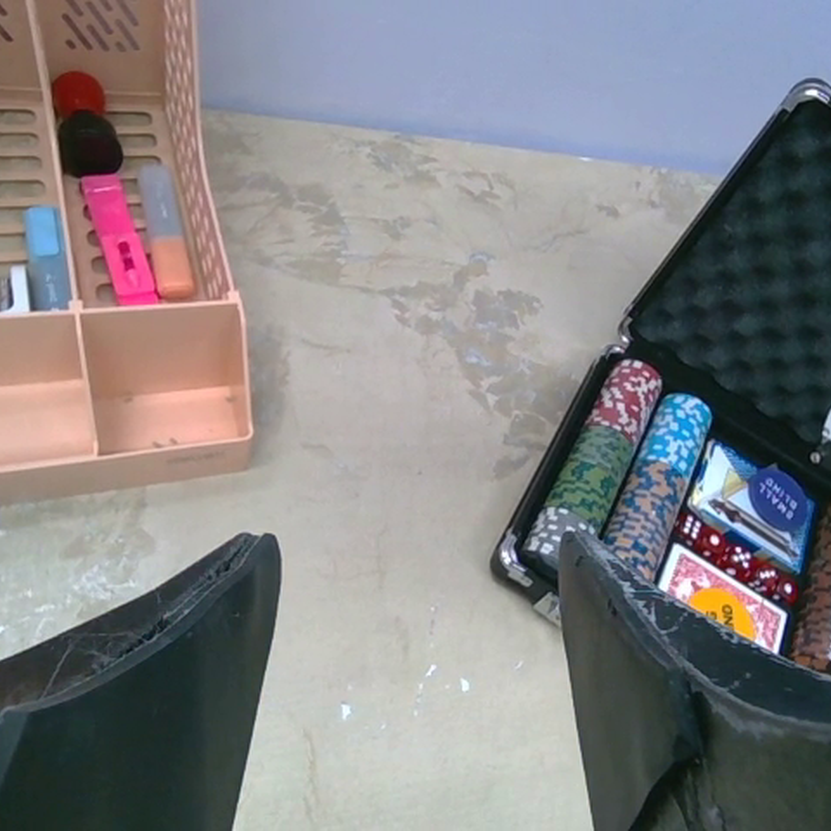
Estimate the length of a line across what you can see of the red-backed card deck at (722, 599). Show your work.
Actual size ≈ 9.1 cm
Opposite edges: (665, 563), (782, 637)
Size in the image = √((782 - 665)² + (637 - 563)²) = 138 px
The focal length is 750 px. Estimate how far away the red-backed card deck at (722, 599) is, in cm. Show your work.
Distance = focal length · actual size / size in the image = 750 · 9.1 / 138 = 49.5 cm
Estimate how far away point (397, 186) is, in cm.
62.4
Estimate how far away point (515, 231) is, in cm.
63.8
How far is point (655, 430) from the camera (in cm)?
52.3
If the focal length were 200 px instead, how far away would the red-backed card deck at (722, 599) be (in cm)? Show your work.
Distance = focal length · actual size / size in the image = 200 · 9.1 / 138 = 13.2 cm
